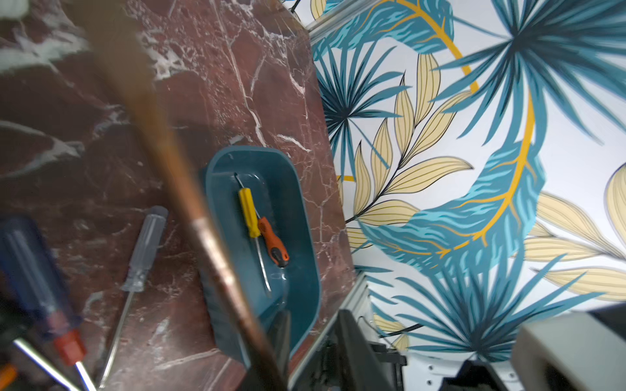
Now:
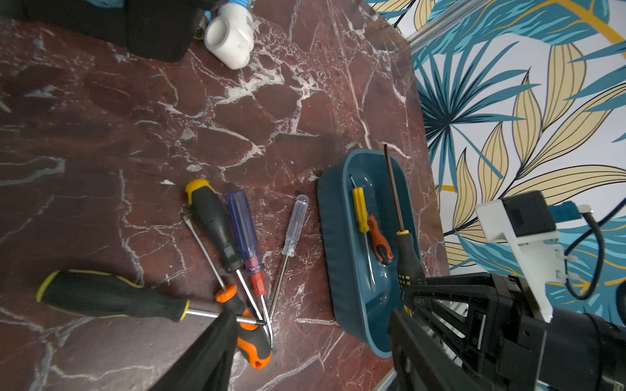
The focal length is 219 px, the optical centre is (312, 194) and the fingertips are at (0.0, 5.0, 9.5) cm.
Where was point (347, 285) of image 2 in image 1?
[223, 309]
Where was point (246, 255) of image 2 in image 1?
[39, 313]
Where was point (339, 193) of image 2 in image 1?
[203, 202]
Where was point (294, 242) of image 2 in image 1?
[143, 272]
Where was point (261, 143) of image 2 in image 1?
[76, 138]
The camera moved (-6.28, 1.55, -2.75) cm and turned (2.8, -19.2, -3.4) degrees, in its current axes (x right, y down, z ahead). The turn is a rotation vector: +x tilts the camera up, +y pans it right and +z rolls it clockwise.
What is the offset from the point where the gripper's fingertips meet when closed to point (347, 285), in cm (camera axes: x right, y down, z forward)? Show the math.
Match in image 1: (223, 309)
Lens distortion: small
Without the rotation = (223, 309) rotated by (-2.8, 19.2, 3.4) degrees = (293, 310)
Shift in x = 293 − 347 = -54 px
Pixels from centre = 293 − 312 = -19 px
Depth = (focal length × move right − pixels from centre × move ahead) ÷ shift = (219 × (-6.28) − (-19) × (-2.75)) ÷ (-54) = (-1375.32 − 52.25) ÷ (-54) = -1427.57 ÷ (-54) = 26.4 cm
Right of the camera ≈ 4.2 cm
Down from the camera ≈ 10.3 cm
From the fingertips = (right, down, depth) − fingertips = (4.2, 10.3, 26.4) − (0.0, 5.0, 9.5) = (4.2, 5.3, 16.9) cm
Is that point where the fingertips would close? no
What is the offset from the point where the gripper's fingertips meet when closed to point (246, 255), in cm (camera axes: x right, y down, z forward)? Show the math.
Match in image 1: (39, 313)
Lens distortion: small
Without the rotation = (39, 313) rotated by (-2.8, 19.2, 3.4) degrees = (167, 282)
Shift in x = 167 − 246 = -79 px
Pixels from centre = 167 − 312 = -145 px
Depth = (focal length × move right − pixels from centre × move ahead) ÷ shift = (219 × (-6.28) − (-145) × (-2.75)) ÷ (-79) = (-1375.32 − 398.75) ÷ (-79) = -1774.07 ÷ (-79) = 22.5 cm
Right of the camera ≈ -6.7 cm
Down from the camera ≈ 5.9 cm
From the fingertips = (right, down, depth) − fingertips = (-6.7, 5.9, 22.5) − (0.0, 5.0, 9.5) = (-6.7, 0.9, 13.0) cm
Is that point where the fingertips would close? no
